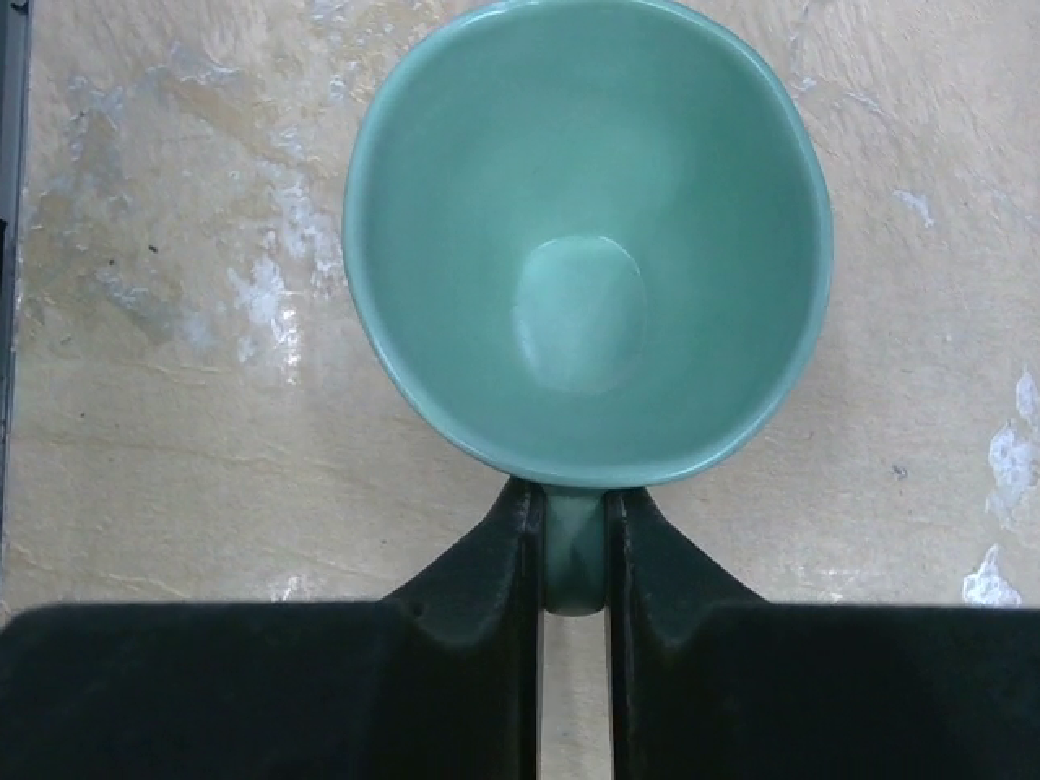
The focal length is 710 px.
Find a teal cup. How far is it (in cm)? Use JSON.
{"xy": [592, 220], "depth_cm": 16.9}
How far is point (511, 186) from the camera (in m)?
0.158
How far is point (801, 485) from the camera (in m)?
0.181
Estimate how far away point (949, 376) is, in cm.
18.6
